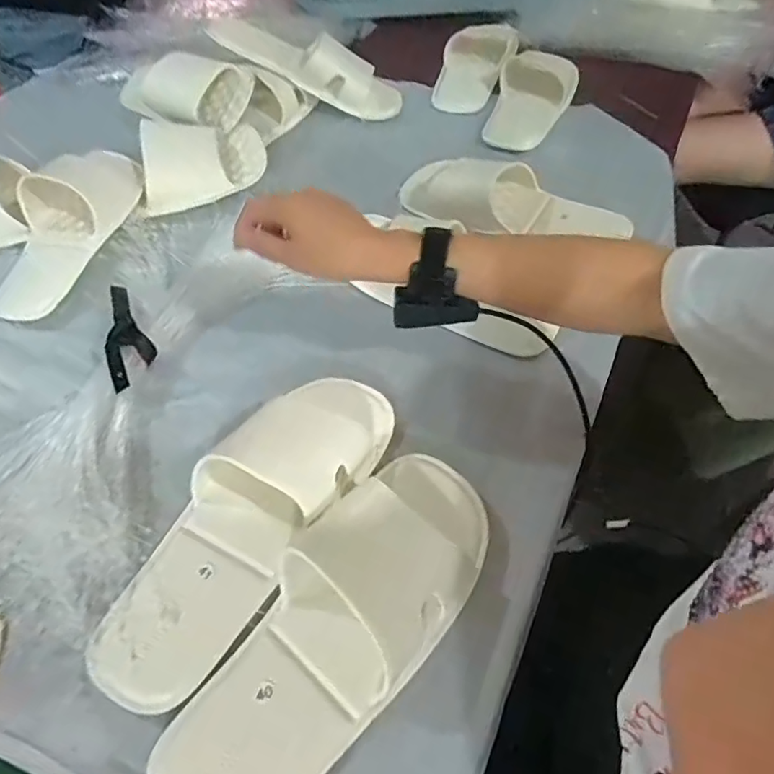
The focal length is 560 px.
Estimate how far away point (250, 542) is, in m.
0.398
